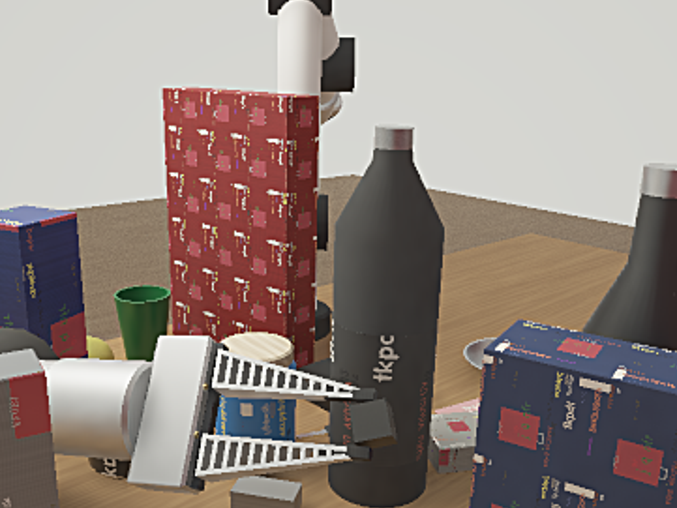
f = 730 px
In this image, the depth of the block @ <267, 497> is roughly 0.58 m.
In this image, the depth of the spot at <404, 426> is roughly 0.59 m.
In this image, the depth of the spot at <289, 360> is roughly 0.64 m.
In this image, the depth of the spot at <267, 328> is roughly 0.85 m.
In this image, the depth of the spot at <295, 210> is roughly 0.81 m.
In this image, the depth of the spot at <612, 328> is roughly 0.47 m.
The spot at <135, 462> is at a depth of 0.49 m.
